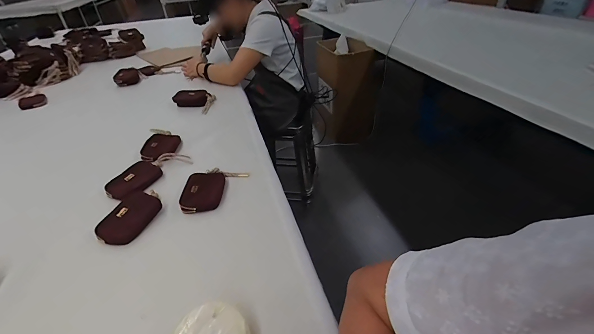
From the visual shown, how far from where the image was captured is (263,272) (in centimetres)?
49.8

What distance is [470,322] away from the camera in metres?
0.209

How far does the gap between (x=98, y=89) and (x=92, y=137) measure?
16.95 inches

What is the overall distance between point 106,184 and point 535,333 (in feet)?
2.451

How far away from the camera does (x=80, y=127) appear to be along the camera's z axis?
0.981m

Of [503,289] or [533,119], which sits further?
[533,119]

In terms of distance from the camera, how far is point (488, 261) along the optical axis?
213mm

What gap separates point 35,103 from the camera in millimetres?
1094

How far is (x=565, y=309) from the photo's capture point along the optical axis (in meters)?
0.161

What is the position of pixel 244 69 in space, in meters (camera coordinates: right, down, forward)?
(-0.212, -0.390, 1.146)

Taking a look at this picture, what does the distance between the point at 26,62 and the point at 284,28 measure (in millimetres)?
1157

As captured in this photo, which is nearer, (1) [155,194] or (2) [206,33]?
(1) [155,194]

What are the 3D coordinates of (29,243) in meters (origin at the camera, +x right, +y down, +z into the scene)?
(-0.479, 0.136, 0.512)

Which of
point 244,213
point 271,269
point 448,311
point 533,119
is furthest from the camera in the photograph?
point 533,119

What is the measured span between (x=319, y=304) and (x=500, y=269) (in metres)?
0.283

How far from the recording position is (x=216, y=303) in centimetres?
39.2

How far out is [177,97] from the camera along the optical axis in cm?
103.6

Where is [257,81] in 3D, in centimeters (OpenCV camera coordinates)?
(-18.9, -41.2, 137.8)

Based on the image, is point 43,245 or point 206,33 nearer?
point 43,245

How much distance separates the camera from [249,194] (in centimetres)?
63.1

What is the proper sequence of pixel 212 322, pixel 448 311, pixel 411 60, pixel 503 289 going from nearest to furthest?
pixel 503 289
pixel 448 311
pixel 212 322
pixel 411 60

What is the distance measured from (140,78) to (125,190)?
82.5 cm

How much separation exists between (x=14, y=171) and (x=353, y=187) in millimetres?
1642
